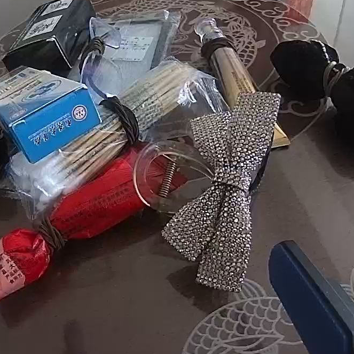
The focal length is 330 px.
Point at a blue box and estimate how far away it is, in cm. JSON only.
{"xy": [47, 116], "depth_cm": 14.7}
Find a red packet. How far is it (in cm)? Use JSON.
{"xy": [95, 206], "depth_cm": 16.0}
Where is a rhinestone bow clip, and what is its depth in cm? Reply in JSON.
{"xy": [223, 190], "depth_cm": 12.7}
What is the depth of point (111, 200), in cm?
16.1
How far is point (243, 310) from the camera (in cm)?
13.7
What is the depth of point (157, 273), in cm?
15.7
